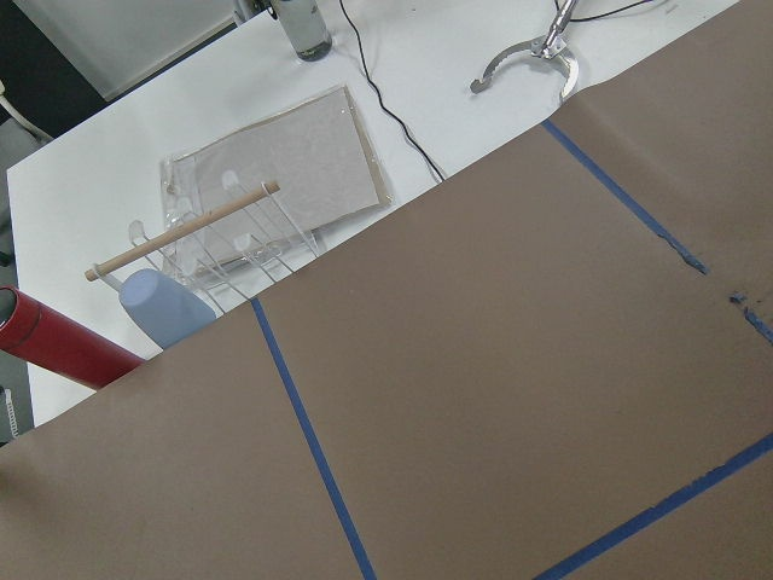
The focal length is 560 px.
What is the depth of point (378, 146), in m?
0.859
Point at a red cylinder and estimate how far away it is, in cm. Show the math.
Position in the image: (39, 335)
Edges: (47, 369), (73, 321)
Size in the image = sqrt((73 - 47)^2 + (369 - 321)^2) = 55 px
True size: about 5.8 cm
Distance from the camera = focal length * true size / size in the image = 560 * 5.8 / 55 = 59.1 cm
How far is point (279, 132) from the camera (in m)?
0.926
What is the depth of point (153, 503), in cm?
57.8
